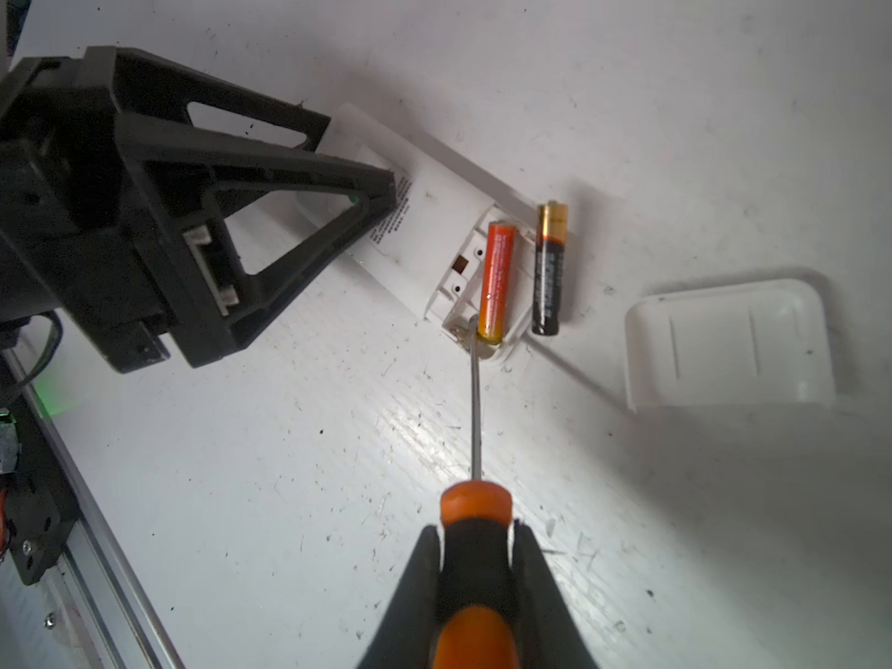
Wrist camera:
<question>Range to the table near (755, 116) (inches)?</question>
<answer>4.9</answer>
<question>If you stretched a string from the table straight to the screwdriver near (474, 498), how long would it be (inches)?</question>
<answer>5.7</answer>
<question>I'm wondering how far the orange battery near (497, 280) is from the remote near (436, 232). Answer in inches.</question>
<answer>1.2</answer>
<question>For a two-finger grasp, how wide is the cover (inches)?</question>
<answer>1.4</answer>
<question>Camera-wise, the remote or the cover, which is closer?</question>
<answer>cover</answer>
